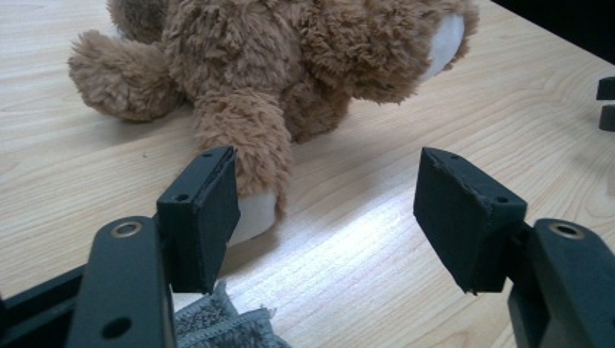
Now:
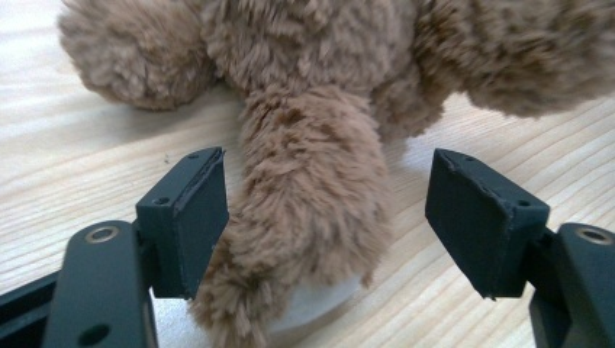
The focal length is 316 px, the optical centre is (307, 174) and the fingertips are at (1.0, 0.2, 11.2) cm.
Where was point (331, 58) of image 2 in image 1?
[245, 70]
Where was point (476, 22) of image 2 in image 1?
[332, 41]
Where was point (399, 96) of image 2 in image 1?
[301, 94]
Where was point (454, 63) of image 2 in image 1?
[325, 67]
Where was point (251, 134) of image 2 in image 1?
[197, 123]
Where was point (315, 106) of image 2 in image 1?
[235, 99]
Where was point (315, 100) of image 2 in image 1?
[235, 96]
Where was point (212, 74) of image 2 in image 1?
[177, 94]
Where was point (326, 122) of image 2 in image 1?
[241, 108]
